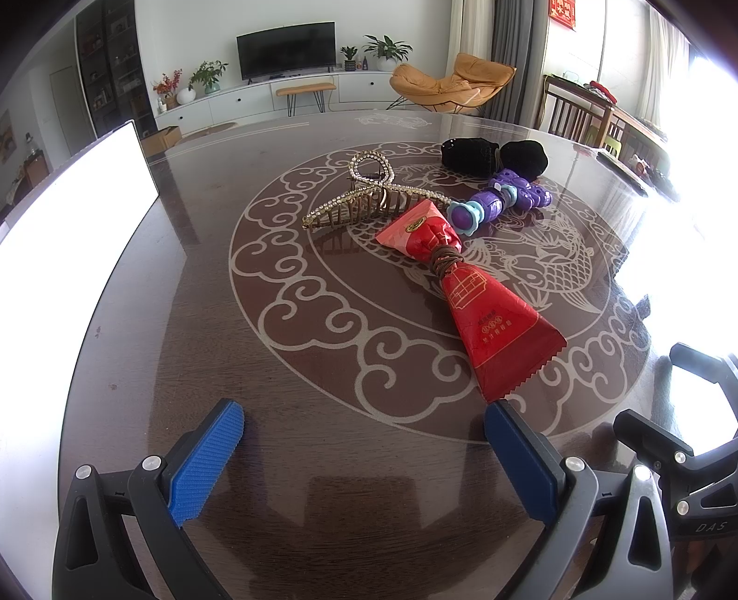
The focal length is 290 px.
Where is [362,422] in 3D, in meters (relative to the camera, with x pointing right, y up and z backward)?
(-0.003, -0.050, -0.111)

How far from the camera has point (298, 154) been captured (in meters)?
0.292

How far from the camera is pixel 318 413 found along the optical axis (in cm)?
11.3

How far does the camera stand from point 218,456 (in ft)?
0.267

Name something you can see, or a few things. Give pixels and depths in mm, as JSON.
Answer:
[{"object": "packet", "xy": [466, 285], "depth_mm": 136}, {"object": "pouch", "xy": [494, 158], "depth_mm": 244}, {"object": "tabletop", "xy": [207, 323], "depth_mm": 142}, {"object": "toy", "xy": [499, 202], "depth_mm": 193}]

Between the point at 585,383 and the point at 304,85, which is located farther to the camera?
the point at 304,85

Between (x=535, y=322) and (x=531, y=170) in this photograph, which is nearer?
(x=535, y=322)

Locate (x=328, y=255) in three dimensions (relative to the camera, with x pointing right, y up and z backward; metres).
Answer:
(-0.025, 0.027, -0.176)

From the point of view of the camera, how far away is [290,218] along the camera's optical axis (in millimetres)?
203

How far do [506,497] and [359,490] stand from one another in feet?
0.201

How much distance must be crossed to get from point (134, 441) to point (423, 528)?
0.140m

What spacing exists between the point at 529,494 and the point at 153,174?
51.5cm

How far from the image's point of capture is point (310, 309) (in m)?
0.149

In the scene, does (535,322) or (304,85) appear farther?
(304,85)

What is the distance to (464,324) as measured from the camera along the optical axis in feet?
0.427

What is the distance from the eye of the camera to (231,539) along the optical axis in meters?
0.075

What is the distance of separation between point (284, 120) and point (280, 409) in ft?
1.571

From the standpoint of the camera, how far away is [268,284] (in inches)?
6.31
